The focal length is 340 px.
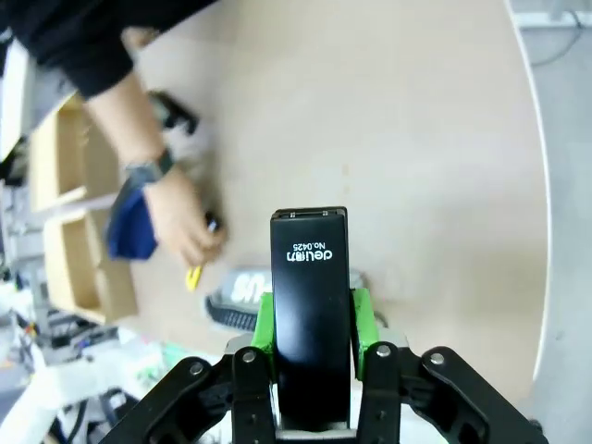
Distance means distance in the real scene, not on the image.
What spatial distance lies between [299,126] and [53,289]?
818mm

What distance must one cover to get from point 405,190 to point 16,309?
2.635 m

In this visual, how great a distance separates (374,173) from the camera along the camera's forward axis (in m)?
0.363

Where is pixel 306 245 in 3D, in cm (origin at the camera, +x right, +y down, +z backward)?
(0.4, 0.6, -12.0)

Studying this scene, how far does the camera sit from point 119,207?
0.486 metres

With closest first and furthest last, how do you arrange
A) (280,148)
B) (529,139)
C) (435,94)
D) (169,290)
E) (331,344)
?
(331,344) → (529,139) → (435,94) → (280,148) → (169,290)

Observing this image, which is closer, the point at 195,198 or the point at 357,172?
the point at 357,172

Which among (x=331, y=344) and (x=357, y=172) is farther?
(x=357, y=172)

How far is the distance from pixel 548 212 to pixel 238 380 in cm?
32.9

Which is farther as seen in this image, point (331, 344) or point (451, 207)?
point (451, 207)

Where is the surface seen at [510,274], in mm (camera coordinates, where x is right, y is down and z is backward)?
(222, 46, -297)

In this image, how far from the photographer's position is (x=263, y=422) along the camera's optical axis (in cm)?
7.9

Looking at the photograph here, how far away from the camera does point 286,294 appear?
0.391 ft

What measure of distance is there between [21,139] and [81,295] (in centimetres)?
120.0

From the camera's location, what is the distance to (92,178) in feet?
1.889

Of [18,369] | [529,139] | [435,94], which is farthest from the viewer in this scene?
[18,369]

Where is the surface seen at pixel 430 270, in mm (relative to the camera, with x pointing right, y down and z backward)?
(146, 44, -343)

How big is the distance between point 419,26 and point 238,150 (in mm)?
287

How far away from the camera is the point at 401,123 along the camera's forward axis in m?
0.339

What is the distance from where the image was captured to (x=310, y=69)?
1.262 feet

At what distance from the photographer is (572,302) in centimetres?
88.7

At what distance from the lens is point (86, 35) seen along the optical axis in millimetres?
276

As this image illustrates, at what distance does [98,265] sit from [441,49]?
0.670 m
